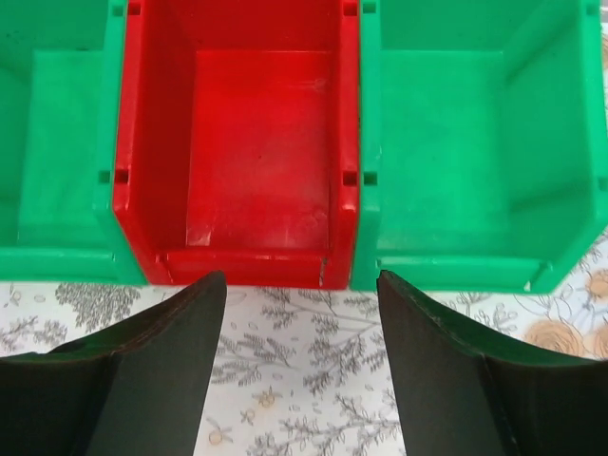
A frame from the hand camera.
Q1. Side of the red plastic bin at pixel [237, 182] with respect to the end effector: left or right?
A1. left

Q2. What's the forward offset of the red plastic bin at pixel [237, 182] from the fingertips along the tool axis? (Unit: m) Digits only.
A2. 0.11

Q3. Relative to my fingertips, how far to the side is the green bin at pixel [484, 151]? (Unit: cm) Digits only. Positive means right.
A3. +13

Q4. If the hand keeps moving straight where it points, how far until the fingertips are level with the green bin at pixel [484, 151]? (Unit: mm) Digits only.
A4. 129

